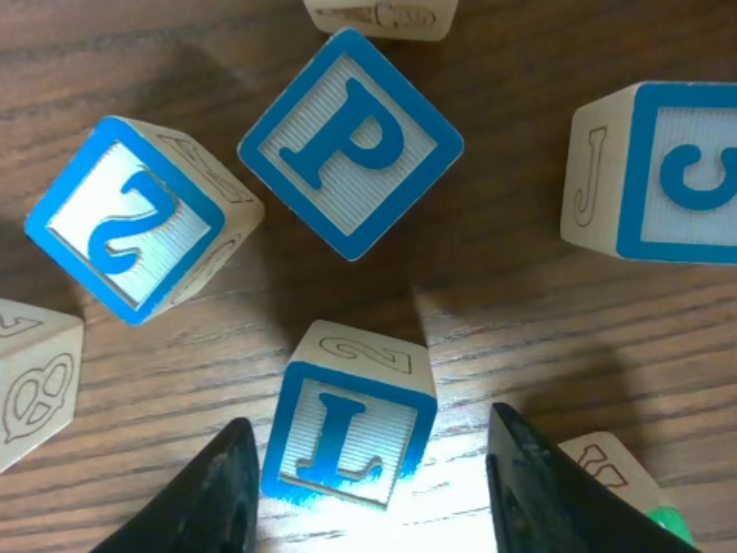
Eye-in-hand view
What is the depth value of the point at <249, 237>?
12.2 centimetres
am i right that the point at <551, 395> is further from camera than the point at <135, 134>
yep
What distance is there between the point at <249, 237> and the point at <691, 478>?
12.6 centimetres
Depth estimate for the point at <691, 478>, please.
12.6 centimetres
